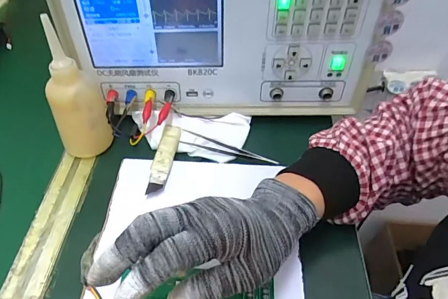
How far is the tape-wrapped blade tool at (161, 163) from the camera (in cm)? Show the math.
Edge pixels: (173, 125), (149, 195)
Physical size across the line of sight ≈ 8.6 cm
Size in the image = √((173 − 149)² + (195 − 125)²) = 74 px
Focal length ≈ 360 px
Depth = focal length × physical size ÷ size in the image = 360 × 8.6 ÷ 74 = 41.8 cm
